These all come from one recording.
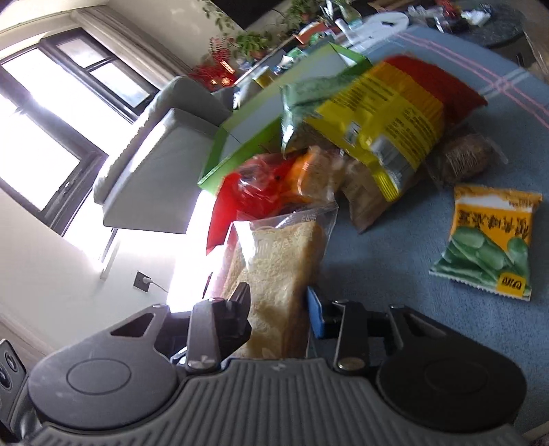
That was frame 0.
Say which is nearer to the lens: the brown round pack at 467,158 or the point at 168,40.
brown round pack at 467,158
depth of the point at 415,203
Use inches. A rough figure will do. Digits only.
7
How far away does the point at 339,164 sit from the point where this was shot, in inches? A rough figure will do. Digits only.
7
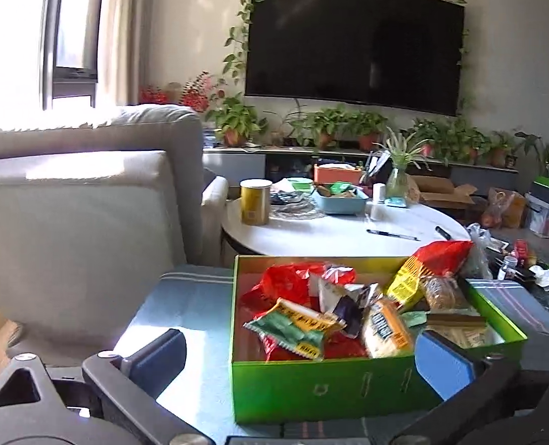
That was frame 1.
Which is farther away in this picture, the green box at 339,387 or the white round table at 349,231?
white round table
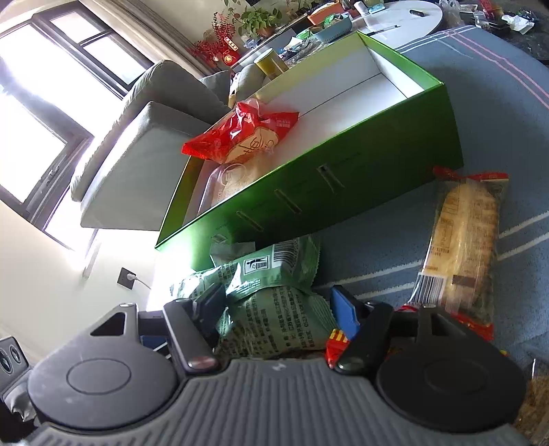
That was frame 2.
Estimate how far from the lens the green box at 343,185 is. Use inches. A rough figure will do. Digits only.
6
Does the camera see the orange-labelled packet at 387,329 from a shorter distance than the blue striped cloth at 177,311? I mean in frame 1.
Yep
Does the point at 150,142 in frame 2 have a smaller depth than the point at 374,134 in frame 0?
Nope
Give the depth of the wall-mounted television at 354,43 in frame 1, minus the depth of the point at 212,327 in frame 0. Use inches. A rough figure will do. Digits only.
88
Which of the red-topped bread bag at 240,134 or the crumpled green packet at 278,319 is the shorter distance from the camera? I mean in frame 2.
crumpled green packet
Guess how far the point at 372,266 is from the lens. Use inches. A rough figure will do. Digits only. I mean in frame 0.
7
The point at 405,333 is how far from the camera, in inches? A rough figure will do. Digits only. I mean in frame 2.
3
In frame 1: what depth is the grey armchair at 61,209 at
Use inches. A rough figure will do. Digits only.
20
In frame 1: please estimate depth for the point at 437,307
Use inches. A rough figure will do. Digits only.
14
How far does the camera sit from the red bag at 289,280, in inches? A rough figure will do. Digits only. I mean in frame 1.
15
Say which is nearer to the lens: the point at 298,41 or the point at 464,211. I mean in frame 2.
point at 464,211
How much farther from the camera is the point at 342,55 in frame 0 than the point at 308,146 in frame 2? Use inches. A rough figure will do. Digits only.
2
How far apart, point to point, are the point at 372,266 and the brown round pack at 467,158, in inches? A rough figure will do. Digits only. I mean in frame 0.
4
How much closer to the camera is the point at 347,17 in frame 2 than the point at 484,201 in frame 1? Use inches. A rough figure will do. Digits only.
69
